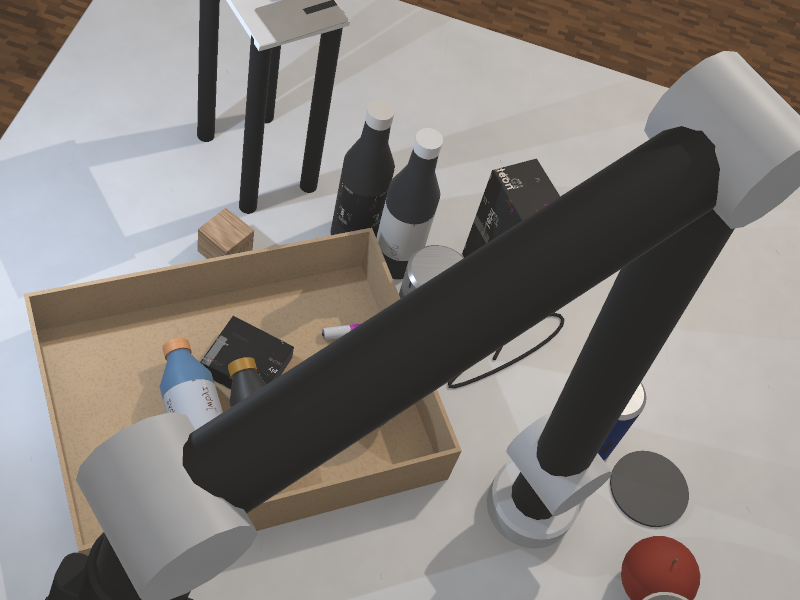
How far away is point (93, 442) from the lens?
122.1cm

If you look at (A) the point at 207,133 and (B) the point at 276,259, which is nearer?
(B) the point at 276,259

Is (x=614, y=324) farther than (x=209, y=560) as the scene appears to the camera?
Yes

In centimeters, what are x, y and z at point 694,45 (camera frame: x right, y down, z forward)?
(73.0, -63.1, 281.5)

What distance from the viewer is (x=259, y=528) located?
119.7 cm

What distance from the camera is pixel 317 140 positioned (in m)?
1.369

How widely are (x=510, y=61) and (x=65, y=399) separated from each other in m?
0.801

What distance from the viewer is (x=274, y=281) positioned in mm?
1365

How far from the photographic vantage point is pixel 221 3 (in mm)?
1611

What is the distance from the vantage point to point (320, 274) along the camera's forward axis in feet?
4.545

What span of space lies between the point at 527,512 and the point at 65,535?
0.482 meters

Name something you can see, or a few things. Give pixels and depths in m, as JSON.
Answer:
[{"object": "coaster", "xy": [649, 488], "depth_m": 1.299}, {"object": "block", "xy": [224, 236], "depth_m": 1.340}]

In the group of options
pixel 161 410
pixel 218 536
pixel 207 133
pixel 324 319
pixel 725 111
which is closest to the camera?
pixel 218 536

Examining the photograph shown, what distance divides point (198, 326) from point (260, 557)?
0.287 m

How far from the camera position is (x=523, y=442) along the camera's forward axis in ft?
3.764

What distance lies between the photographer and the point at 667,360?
1403mm

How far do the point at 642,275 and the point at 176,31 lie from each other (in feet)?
3.164

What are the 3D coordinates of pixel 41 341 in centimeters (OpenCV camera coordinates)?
(-40.3, 4.7, 127.6)
